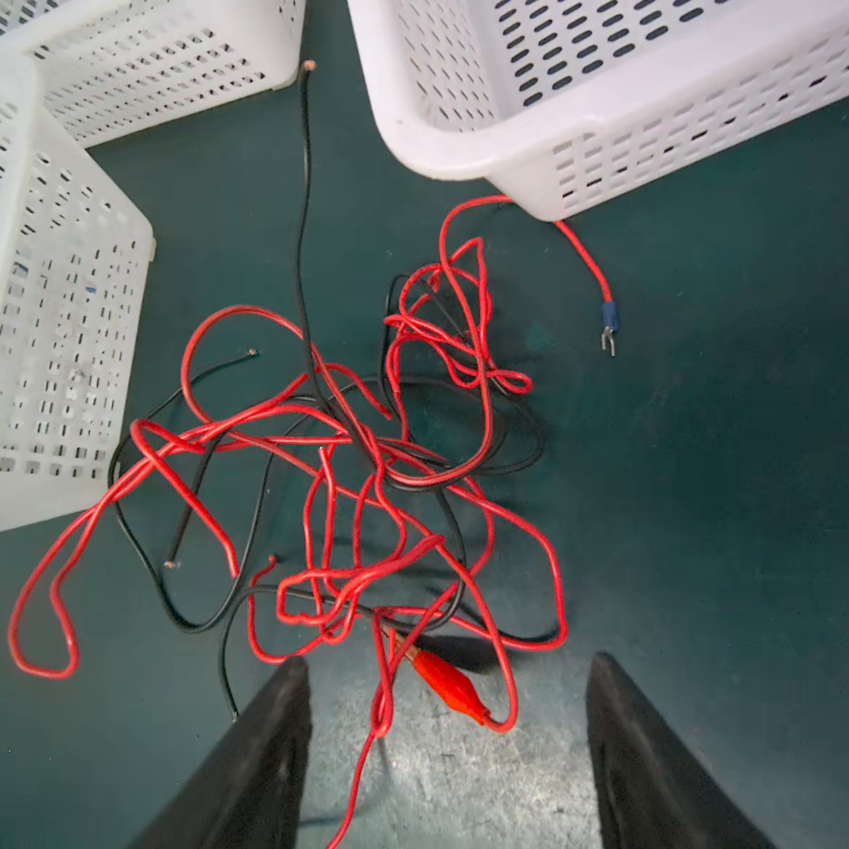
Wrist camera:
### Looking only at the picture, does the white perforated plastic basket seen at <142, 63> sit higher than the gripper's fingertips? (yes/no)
Yes.

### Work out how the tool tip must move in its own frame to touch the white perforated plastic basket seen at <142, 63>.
Shift 18.4 centimetres left, 13.4 centimetres up and 29.2 centimetres forward.

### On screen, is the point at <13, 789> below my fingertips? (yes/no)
Yes.

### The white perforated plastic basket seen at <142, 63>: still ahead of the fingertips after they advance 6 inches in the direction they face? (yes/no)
yes

